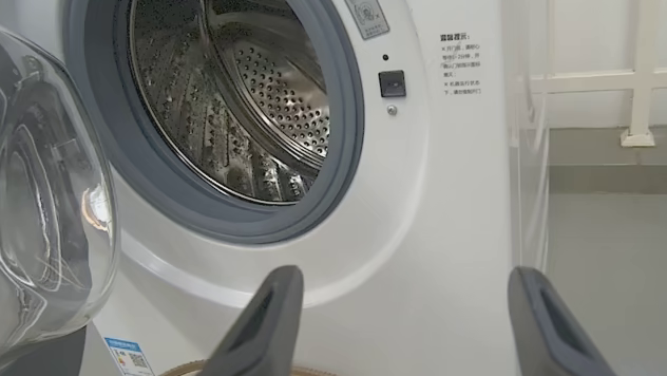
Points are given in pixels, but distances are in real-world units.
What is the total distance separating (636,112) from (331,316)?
0.85 m

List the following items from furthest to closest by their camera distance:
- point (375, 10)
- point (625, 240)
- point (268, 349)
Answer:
point (625, 240) → point (375, 10) → point (268, 349)

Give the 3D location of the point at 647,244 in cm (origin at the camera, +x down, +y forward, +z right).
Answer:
(10.3, 89.1, 57.0)

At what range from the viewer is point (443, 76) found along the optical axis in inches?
15.11

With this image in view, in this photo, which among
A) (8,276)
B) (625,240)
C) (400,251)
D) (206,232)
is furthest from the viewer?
(625,240)

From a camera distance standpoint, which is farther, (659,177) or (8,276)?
(659,177)

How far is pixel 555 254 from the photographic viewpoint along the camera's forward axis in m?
0.92

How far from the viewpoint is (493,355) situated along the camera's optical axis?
482 millimetres

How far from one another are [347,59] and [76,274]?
0.26m

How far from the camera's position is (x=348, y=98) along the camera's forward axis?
0.44 m

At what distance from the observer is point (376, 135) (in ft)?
1.47

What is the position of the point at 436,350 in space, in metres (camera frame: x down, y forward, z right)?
(0.162, 0.509, 0.102)

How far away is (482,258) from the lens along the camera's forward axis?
1.442 ft

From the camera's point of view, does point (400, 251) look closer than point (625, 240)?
Yes

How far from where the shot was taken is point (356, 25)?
0.41m

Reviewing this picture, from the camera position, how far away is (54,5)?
51.6 cm

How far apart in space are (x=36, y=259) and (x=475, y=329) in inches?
14.20

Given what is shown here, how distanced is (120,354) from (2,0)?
1.536ft

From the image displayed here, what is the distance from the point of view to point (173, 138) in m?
0.64

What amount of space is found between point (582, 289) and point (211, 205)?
0.60 m

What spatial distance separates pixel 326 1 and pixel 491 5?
133mm

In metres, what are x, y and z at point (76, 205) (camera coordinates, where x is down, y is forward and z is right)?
(0.014, 0.408, -0.192)
